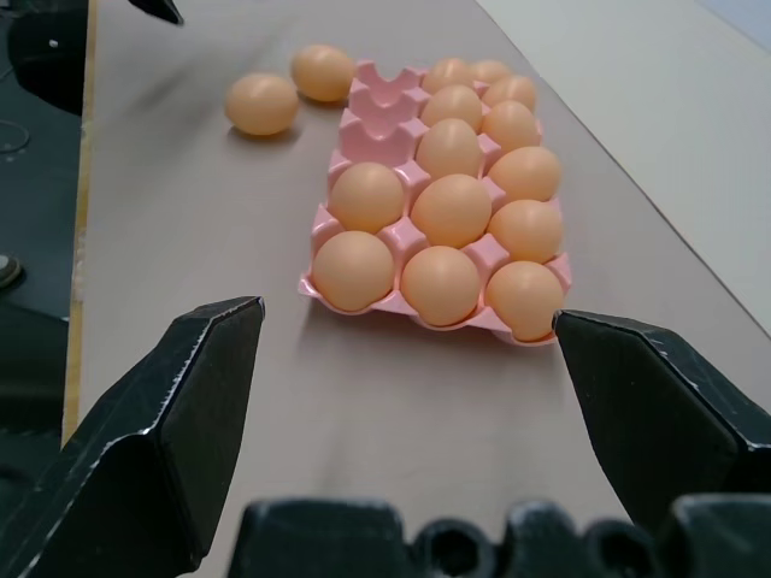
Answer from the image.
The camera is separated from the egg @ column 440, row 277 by 22.1 cm.
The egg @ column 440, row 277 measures 3.7 cm across.
